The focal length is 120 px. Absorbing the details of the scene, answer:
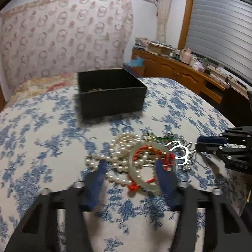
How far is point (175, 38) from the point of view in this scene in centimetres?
151.3

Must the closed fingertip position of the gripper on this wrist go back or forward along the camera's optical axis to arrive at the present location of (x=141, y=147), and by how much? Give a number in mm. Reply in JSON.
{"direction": "forward", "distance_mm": 33}

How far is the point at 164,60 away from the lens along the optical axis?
4.746 ft

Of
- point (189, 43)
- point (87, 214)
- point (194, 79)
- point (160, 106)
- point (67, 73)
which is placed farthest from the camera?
point (67, 73)

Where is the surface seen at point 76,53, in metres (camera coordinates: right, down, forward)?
(-0.825, -1.203, 1.582)

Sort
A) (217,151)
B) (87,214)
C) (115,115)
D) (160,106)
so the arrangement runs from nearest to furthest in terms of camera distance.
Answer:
(87,214)
(217,151)
(115,115)
(160,106)

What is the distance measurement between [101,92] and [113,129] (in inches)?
2.64

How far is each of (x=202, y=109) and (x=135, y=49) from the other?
2.093m

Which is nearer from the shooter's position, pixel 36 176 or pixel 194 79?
pixel 36 176

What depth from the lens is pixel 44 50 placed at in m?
1.253

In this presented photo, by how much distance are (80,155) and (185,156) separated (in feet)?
0.517

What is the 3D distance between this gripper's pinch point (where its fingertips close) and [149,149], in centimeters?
4.4

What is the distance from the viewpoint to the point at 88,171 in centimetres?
14.4

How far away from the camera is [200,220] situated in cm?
9.6

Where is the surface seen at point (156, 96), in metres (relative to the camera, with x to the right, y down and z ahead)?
(0.085, -0.085, 0.323)

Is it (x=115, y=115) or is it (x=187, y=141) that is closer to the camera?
(x=187, y=141)

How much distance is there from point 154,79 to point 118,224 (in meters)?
0.455

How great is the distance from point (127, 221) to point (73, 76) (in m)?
1.360

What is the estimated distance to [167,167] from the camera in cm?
15.4

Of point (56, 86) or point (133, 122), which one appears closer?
point (133, 122)

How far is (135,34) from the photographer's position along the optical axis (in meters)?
1.782

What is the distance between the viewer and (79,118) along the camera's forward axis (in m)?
0.220

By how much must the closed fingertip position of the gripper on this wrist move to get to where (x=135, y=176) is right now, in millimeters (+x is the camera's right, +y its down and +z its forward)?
(6, 18, 4)

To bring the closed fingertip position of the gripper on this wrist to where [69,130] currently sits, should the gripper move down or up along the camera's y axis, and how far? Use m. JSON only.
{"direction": "up", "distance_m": 0.034}

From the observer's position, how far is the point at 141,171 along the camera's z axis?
6.01 inches

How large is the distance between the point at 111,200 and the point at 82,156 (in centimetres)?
7.5

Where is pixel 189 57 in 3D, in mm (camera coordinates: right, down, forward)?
(869, -970, 1297)
